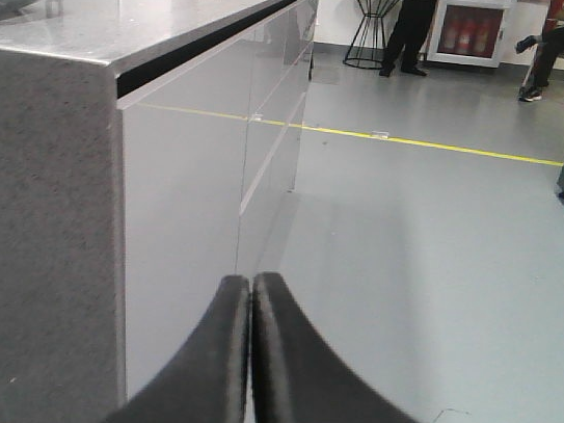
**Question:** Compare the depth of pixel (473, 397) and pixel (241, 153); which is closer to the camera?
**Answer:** pixel (241, 153)

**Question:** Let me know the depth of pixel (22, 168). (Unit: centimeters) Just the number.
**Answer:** 49

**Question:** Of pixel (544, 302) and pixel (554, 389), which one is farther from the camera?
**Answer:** pixel (544, 302)

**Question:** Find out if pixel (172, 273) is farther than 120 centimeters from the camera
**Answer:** no

